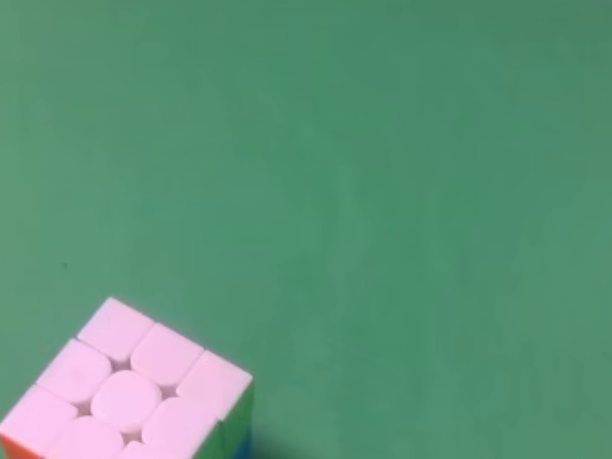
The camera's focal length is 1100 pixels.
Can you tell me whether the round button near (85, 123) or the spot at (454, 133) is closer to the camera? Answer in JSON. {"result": null}
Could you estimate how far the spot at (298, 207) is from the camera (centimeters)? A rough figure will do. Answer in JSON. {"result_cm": 46}
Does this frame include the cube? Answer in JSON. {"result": true}
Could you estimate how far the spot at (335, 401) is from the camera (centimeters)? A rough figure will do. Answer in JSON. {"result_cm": 40}
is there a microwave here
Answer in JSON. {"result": false}
